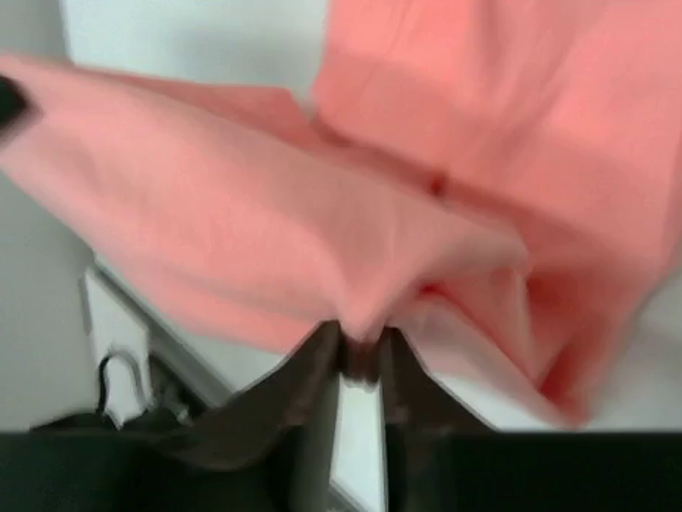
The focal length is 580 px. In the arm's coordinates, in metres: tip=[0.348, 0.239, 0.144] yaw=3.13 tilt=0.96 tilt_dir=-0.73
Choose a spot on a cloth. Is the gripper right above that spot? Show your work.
Cloth: at (542, 84)
Going straight down, the gripper lands at: (435, 311)
Offset right in the picture ~ -0.030 m (measured parallel to the ground, though from here the point appears right of the landing spot)
Offset up in the picture ~ 0.064 m
Picture right, in the arm's axes = (cos(yaw), sin(yaw)) = (cos(3.13), sin(3.13)) = (-1.000, 0.012)
Picture up, in the arm's axes = (-sin(yaw), cos(yaw)) = (-0.012, -1.000)
Move = offset right * picture right + offset up * picture up = -0.030 * (-1.000, 0.012) + 0.064 * (-0.012, -1.000) = (0.029, -0.064) m
New position = tip + move = (0.348, 0.239) + (0.029, -0.064) = (0.377, 0.175) m
Length of the move = sqrt(0.029**2 + (-0.064)**2) = 0.070 m
Lined up (within 0.02 m)? 0.070 >= 0.02, so no
